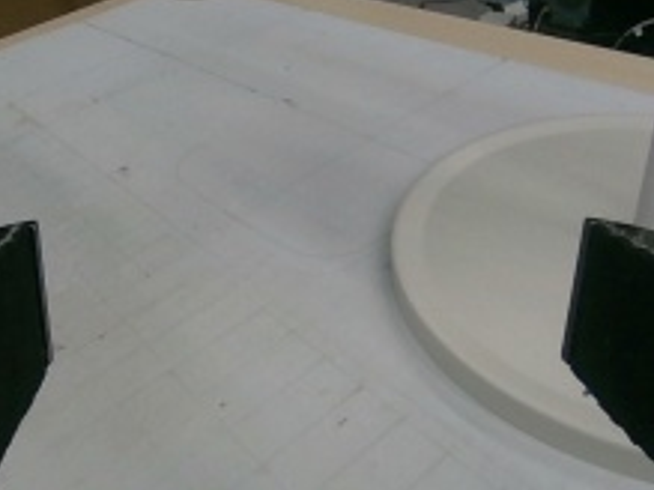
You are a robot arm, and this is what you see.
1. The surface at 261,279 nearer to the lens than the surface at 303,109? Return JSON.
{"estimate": true}
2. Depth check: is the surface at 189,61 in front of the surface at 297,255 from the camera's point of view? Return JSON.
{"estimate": false}
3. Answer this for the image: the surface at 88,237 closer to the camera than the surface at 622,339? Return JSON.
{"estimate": false}
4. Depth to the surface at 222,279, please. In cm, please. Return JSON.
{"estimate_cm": 29}
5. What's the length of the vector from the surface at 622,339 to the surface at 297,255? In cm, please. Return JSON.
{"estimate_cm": 22}
